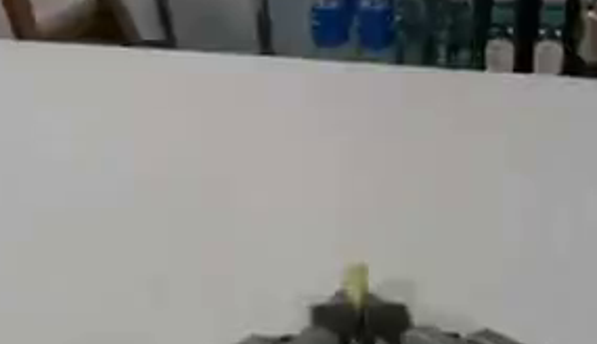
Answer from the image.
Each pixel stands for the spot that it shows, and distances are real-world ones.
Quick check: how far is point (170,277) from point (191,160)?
Estimated: 78 mm.

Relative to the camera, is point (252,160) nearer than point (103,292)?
No

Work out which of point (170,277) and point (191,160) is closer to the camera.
Point (170,277) is closest.

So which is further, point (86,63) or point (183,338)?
Point (86,63), it's more distant.

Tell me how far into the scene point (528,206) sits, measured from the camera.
Around 264 mm.

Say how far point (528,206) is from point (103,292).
I get 162 mm.

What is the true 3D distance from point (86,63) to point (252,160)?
Straight line: 162 mm.

